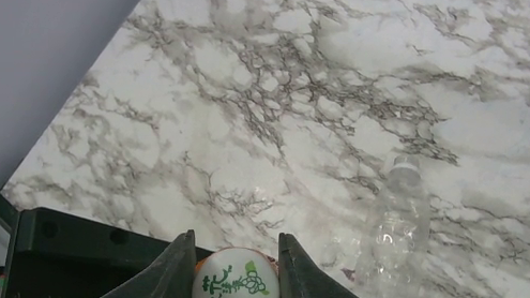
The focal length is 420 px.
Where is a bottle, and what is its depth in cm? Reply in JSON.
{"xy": [397, 222], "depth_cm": 46.5}
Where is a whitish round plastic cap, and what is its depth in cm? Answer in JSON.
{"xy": [236, 289], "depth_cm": 12.9}
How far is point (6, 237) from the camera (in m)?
0.64
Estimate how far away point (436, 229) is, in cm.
45.4
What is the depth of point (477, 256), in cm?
43.5
